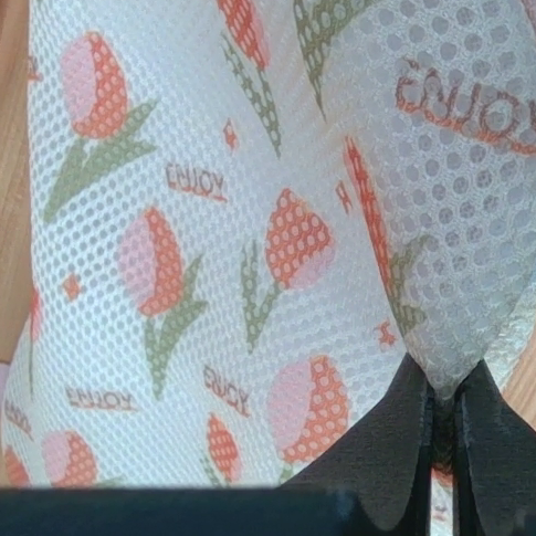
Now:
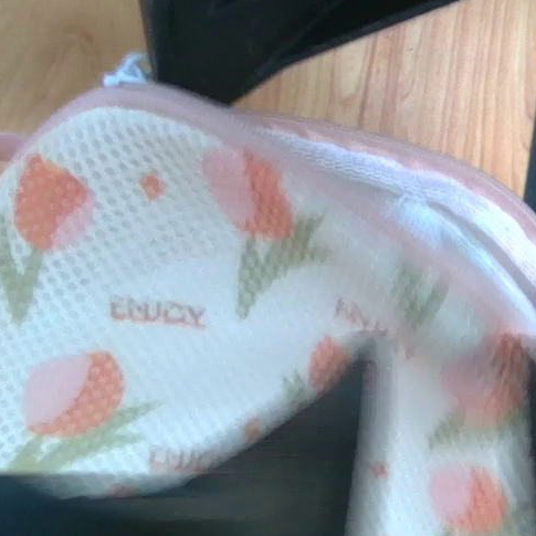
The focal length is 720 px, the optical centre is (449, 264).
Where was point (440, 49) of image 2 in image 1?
out of view
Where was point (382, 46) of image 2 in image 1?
out of view
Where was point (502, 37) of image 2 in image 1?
out of view
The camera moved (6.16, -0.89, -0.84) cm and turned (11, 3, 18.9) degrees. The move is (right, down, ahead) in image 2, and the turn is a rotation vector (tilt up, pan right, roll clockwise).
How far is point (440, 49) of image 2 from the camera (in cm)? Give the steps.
In image 1: out of view, so can't triangulate
Estimated depth ≈ 27.0 cm
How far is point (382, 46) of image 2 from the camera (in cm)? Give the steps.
In image 1: out of view, so can't triangulate
Estimated depth ≈ 26.4 cm
